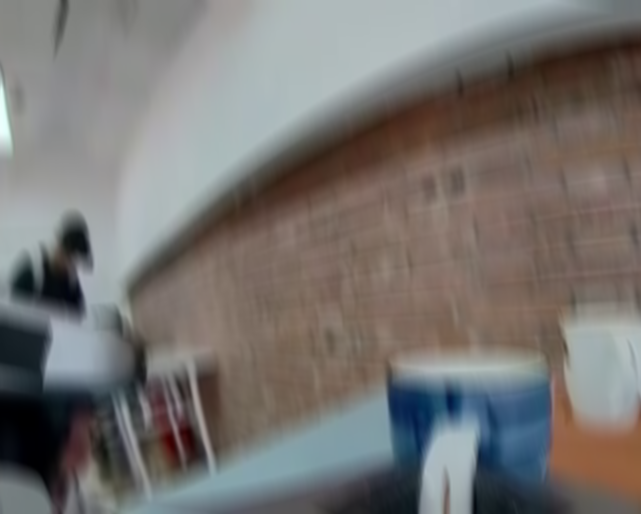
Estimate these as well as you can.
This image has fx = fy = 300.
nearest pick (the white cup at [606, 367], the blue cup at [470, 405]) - the blue cup
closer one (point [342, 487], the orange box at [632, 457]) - point [342, 487]
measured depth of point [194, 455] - 2.041 meters
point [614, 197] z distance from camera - 0.358 meters
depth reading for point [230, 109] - 1.217 meters
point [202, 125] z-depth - 1.467 meters
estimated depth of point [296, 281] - 1.035 meters
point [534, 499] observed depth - 0.050 meters
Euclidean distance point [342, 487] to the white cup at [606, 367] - 0.208 meters
